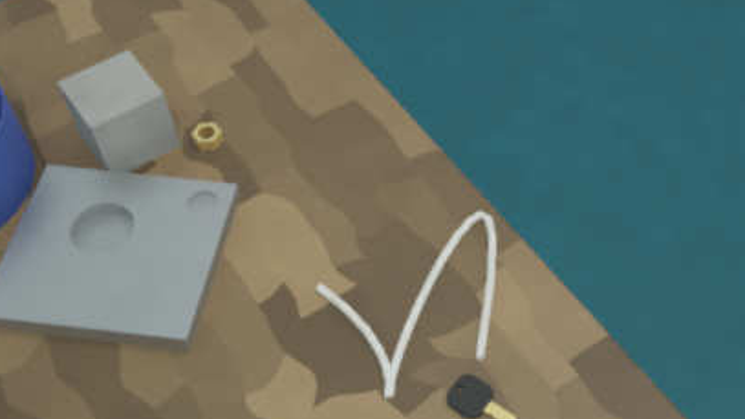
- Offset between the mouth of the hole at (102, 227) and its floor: 0.8 centimetres
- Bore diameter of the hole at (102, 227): 3.7 centimetres
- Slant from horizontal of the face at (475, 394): 0°
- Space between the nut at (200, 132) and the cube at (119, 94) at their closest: 0.9 centimetres
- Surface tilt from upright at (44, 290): 90°
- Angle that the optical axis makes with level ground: 52°
